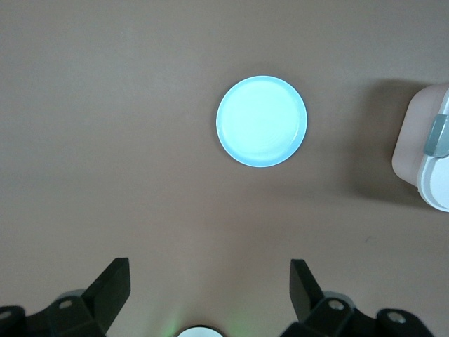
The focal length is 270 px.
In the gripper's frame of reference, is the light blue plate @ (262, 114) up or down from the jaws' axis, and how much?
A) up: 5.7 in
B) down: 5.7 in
A
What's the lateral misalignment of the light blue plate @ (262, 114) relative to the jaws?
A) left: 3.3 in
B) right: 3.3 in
B
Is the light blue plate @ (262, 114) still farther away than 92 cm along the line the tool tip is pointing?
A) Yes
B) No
B
